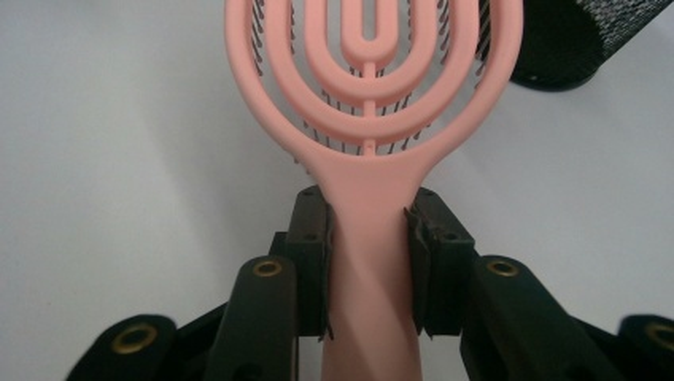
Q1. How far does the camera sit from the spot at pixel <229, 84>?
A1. 15.7 cm

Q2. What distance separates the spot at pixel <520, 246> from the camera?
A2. 14.5 cm

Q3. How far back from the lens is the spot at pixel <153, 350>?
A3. 5.1 cm

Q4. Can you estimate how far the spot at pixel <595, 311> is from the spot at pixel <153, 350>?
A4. 16.0 cm

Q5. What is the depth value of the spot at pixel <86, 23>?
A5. 16.0 cm

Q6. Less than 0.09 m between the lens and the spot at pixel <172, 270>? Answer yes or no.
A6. no

